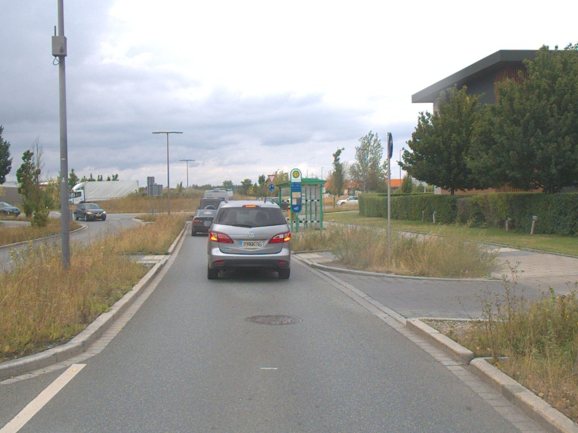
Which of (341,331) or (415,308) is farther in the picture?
(415,308)

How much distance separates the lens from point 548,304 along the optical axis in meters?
7.62

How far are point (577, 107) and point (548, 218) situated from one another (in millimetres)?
3703

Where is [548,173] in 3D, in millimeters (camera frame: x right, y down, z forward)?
(8805, -1383, 21913)

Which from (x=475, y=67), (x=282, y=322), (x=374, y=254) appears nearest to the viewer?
(x=282, y=322)

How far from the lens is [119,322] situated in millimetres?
8375

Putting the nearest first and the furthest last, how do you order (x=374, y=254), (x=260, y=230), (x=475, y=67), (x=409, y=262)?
(x=260, y=230)
(x=409, y=262)
(x=374, y=254)
(x=475, y=67)

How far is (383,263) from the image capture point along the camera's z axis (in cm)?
1517

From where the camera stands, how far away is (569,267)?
1331cm

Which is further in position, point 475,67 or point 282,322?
point 475,67

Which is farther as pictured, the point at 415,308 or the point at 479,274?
the point at 479,274

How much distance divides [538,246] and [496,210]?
10.3 meters

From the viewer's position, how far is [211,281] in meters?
12.8

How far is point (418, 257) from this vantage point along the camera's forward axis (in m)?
14.5

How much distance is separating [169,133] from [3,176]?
1351cm

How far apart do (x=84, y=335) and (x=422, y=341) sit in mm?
3730

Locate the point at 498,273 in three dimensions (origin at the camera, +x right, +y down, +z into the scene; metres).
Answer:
(4.18, 1.08, 12.90)

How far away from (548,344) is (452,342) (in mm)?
939

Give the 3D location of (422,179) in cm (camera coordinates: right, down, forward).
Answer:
(697, -184, 3374)

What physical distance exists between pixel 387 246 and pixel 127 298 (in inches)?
300

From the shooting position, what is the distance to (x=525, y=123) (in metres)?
21.7

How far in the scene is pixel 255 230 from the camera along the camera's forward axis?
1269 cm

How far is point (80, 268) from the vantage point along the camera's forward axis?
12.2 metres
